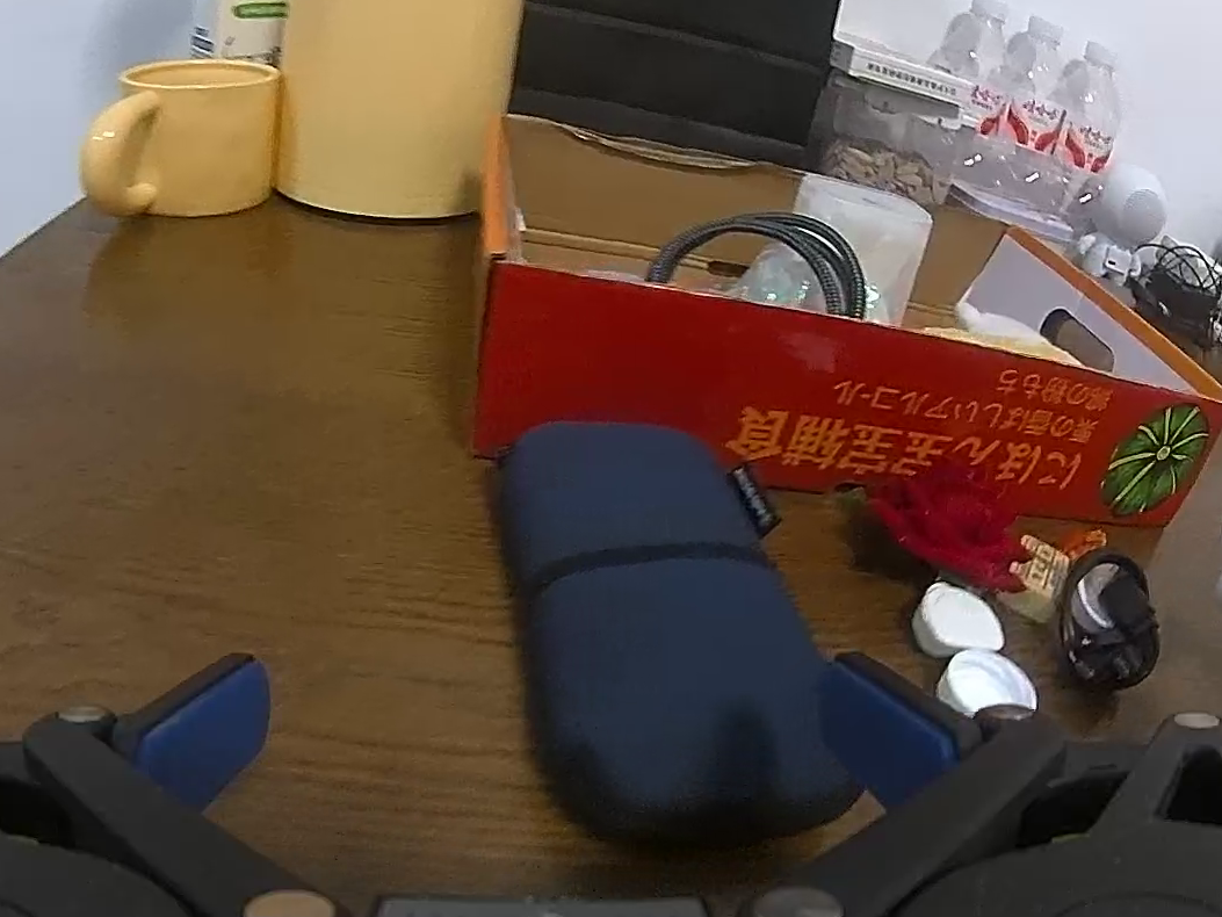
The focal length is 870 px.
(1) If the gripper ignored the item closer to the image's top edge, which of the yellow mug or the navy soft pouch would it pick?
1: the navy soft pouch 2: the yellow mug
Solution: 1
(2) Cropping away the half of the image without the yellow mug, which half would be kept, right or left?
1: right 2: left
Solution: 2
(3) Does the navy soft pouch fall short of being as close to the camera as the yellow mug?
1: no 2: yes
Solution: 1
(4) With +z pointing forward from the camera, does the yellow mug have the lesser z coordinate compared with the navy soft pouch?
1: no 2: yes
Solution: 1
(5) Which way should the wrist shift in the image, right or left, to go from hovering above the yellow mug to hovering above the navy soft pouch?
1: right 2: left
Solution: 1
